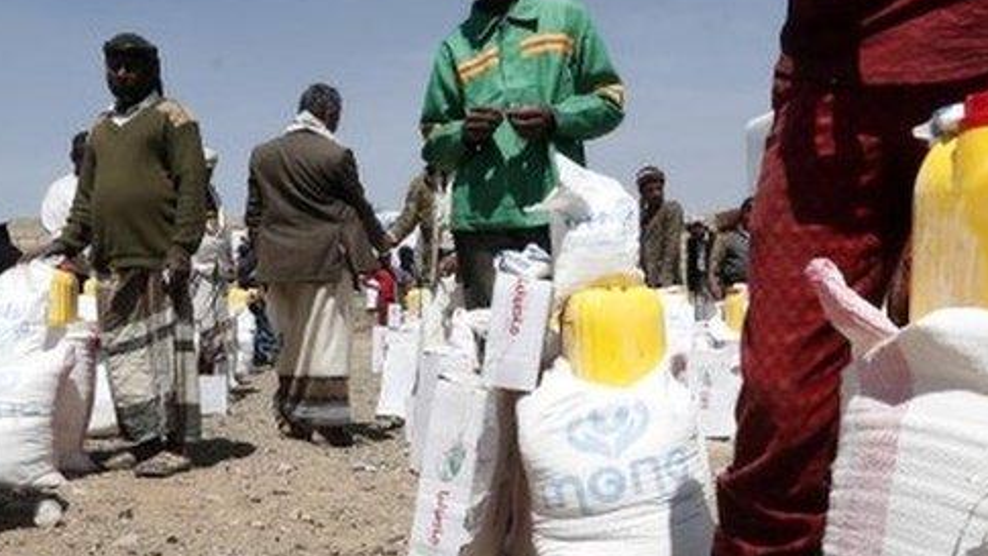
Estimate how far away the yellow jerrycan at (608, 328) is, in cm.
288.1
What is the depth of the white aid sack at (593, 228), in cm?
298.8
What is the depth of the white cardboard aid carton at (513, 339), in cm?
290.4
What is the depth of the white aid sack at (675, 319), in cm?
360.5
